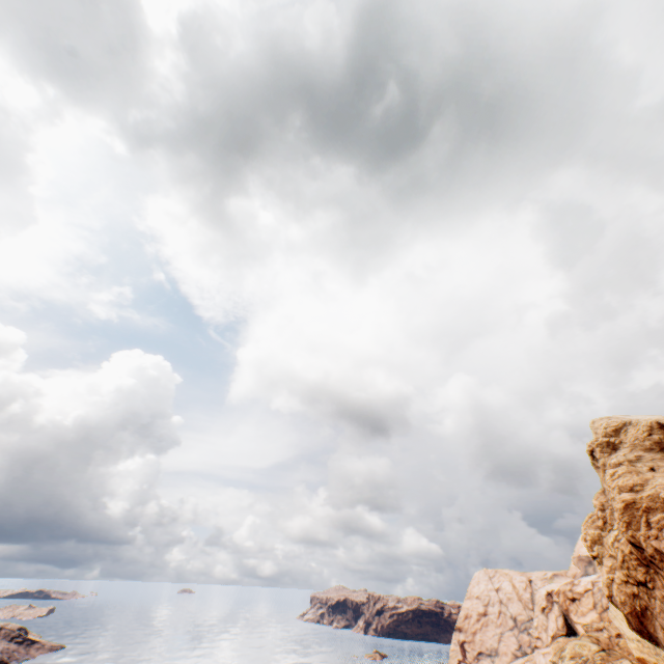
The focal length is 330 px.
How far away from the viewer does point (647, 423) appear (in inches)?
1443

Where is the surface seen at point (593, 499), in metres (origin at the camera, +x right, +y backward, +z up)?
(27.27, -34.56, -17.44)

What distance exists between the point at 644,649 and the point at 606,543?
190 feet

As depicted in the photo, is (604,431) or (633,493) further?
(604,431)

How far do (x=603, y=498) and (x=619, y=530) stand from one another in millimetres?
4225

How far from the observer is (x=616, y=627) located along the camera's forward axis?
6750cm

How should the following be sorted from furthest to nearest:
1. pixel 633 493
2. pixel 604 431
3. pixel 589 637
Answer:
pixel 589 637, pixel 604 431, pixel 633 493

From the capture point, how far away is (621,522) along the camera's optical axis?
2766cm

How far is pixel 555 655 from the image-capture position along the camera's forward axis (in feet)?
241

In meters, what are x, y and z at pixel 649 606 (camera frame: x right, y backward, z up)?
(24.69, -25.78, -21.31)

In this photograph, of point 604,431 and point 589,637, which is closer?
point 604,431

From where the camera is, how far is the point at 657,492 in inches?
1057

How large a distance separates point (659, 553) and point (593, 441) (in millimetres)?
17311

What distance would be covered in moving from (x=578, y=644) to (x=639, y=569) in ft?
230

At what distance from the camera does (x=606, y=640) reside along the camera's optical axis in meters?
70.9

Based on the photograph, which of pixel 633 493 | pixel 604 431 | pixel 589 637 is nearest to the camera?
pixel 633 493

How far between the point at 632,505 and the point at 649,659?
63.4 meters

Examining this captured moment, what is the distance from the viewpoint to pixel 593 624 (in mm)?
78562

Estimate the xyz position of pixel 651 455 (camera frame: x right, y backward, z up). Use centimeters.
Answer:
(3375, -3512, -1312)

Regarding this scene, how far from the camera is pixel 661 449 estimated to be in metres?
34.8

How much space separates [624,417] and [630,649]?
63.0 meters

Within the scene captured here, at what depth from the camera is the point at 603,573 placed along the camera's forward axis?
3017 centimetres
